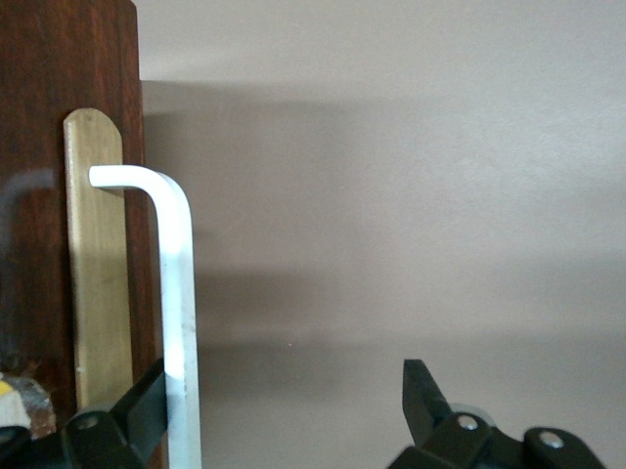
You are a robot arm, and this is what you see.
<question>How far back from the lens is the handle bar @ (176, 294)? Answer in m. A rough figure will do.</question>
<answer>0.13 metres.</answer>
<question>Point (443, 324) vs point (45, 64): is the first one farther from the camera? True or false?</question>
<answer>True.</answer>
<question>Calculate the distance from the handle bar @ (176, 294) to point (45, 64). Answer in m. A rough figure will do.</question>
<answer>0.09 metres.</answer>
<question>Need depth of point (402, 65) from the camera. Answer in m. A rough figure will do.</question>
<answer>0.26 metres.</answer>
<question>How far does the camera sit from point (232, 35)? Answer in m. A rough figure will do.</question>
<answer>0.28 metres.</answer>
<question>Where along the depth axis is point (197, 211), counting from the camera? Answer in m. A rough figure will do.</question>
<answer>0.29 metres.</answer>
<question>What depth does the camera see point (273, 213) at? Answer in m. A rough figure will do.</question>
<answer>0.28 metres.</answer>
<question>Compute the depth of point (348, 396) in camera coordinates. Answer in m. A rough figure will do.</question>
<answer>0.28 metres.</answer>
